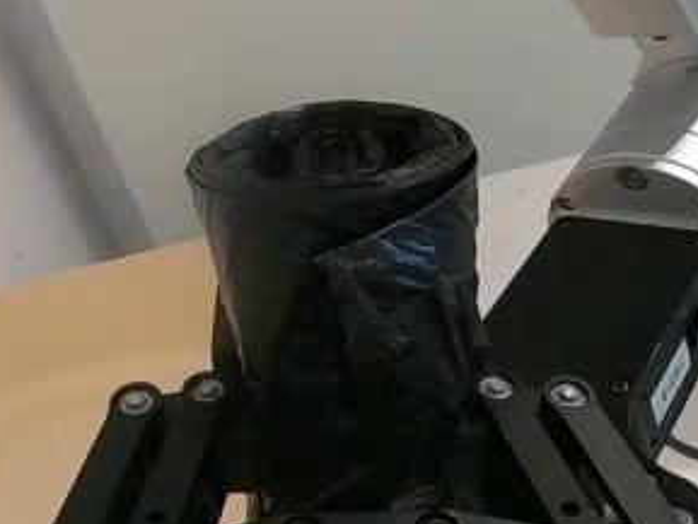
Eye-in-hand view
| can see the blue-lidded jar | False. |
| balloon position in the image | Not in the image. |
